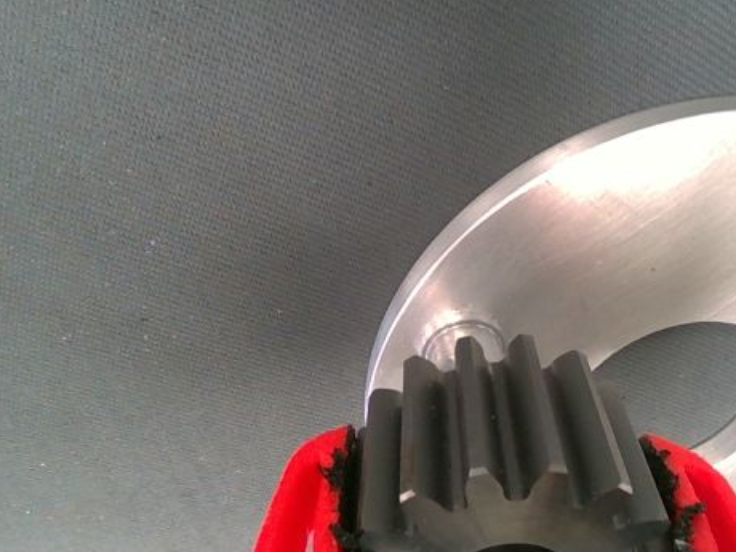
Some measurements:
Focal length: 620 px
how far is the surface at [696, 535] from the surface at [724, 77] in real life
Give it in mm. 73 mm
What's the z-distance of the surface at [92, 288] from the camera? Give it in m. 0.11 m
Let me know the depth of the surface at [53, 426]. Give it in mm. 132 mm
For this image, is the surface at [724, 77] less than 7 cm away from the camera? no
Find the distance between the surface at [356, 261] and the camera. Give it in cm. 11 cm
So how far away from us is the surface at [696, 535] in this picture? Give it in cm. 7 cm
